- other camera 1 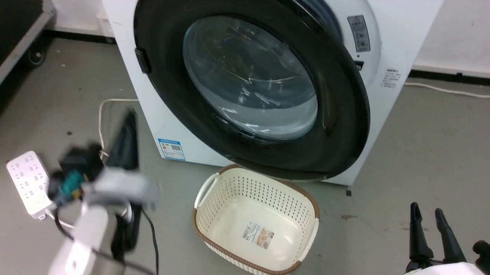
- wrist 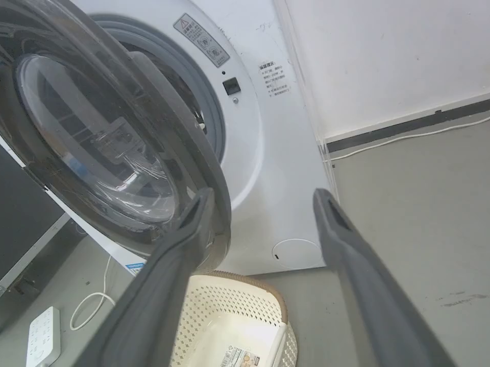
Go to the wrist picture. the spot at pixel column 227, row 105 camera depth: 402 millimetres.
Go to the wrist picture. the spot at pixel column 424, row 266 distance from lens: 521 millimetres.
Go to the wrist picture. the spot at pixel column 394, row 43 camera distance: 738 millimetres.
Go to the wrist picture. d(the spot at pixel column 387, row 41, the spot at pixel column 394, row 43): 20 millimetres.
